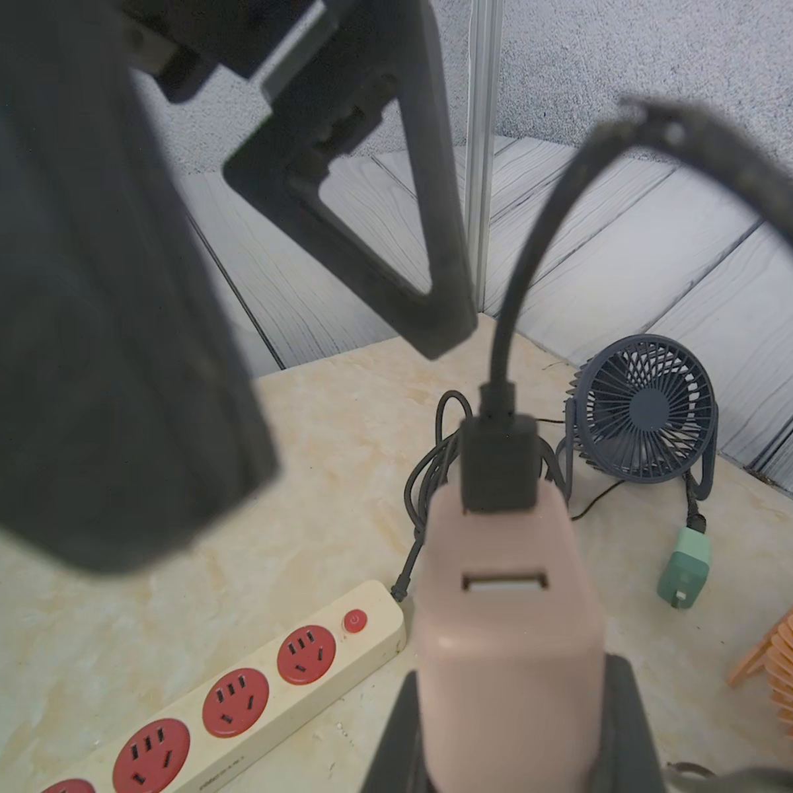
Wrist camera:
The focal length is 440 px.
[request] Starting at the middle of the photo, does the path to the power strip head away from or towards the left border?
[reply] Towards.
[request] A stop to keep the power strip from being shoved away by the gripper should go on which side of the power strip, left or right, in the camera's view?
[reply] Left.
